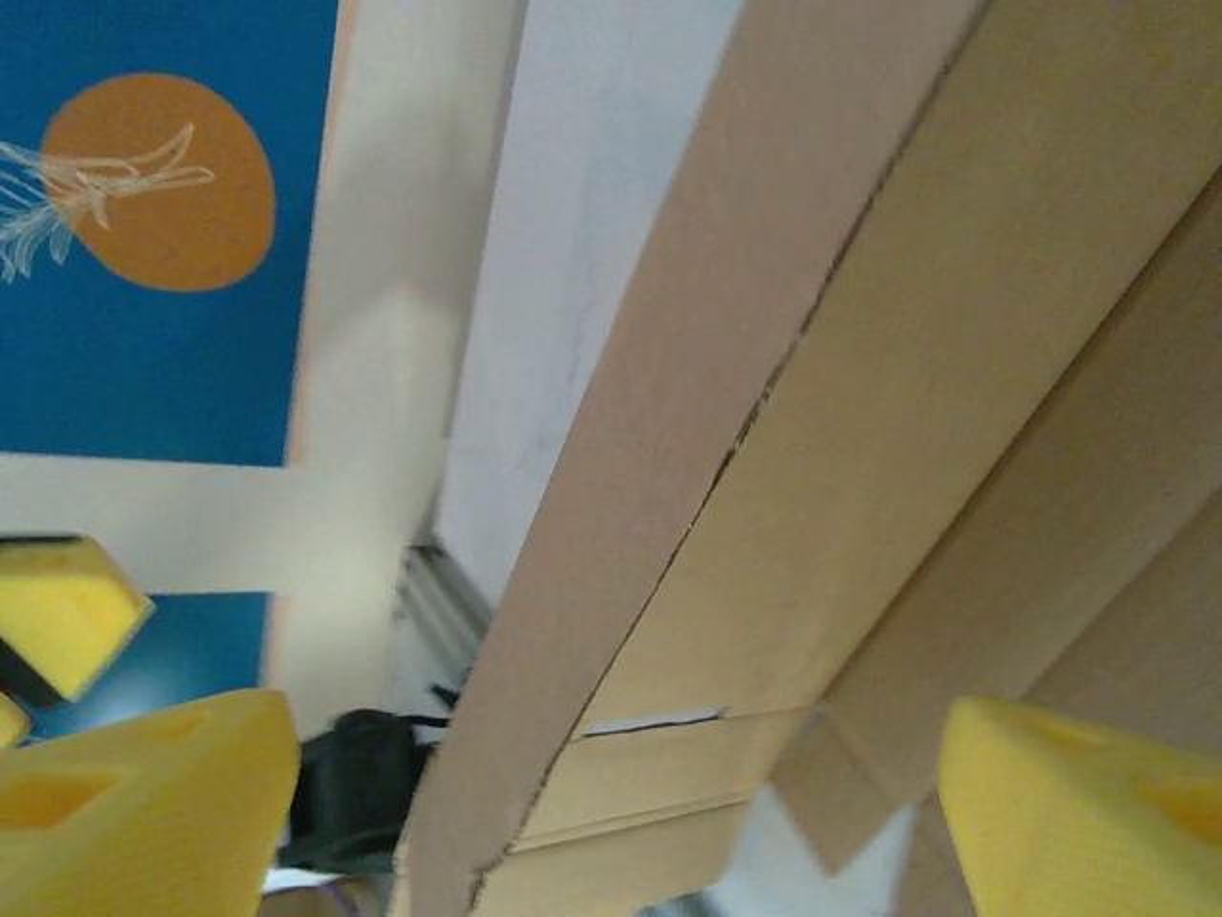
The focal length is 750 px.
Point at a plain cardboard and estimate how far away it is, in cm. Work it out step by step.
Location: (1114, 467)
Edge pixels: (1007, 454), (1148, 562)
Apparent size = √((1148 − 1007)² + (562 − 454)²) = 178 px
Actual size ≈ 5.0 cm
Distance = focal length × actual size ÷ apparent size = 750 × 5.0 ÷ 178 = 21.1 cm
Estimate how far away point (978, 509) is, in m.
0.246
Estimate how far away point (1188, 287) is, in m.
0.200
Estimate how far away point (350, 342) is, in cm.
67.9
